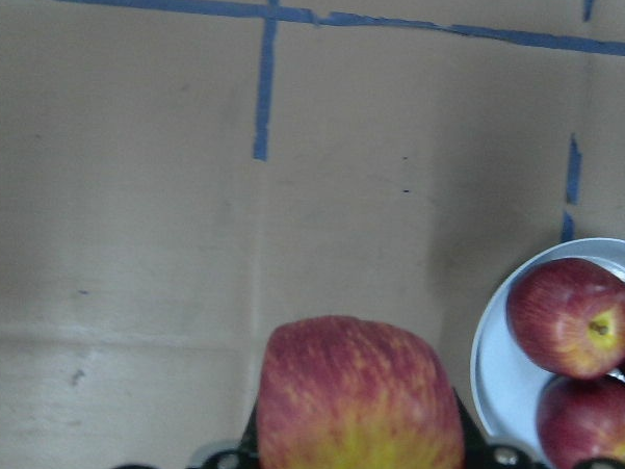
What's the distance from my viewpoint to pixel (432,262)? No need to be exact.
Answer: ~35 cm
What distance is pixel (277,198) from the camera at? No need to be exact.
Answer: ~34 cm
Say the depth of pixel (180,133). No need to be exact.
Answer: ~34 cm
